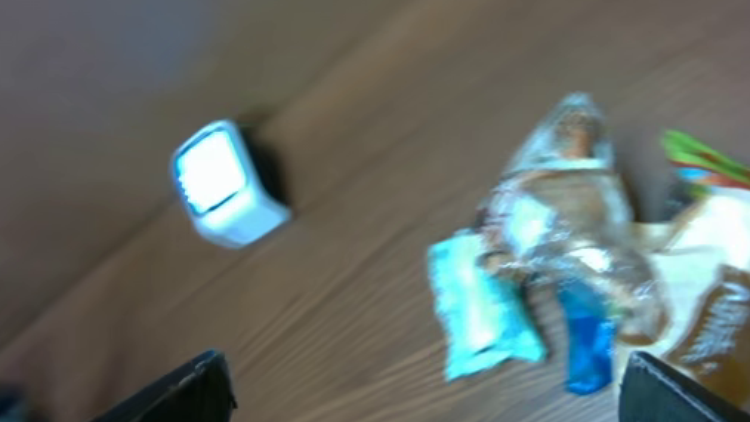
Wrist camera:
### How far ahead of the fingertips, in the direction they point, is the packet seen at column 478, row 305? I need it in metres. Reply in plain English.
Still 0.236 m.

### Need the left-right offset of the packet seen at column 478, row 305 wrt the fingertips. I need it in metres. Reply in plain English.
Just about 0.042 m to the right.

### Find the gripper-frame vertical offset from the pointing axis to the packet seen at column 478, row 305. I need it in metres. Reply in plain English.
Move 0.159 m down.

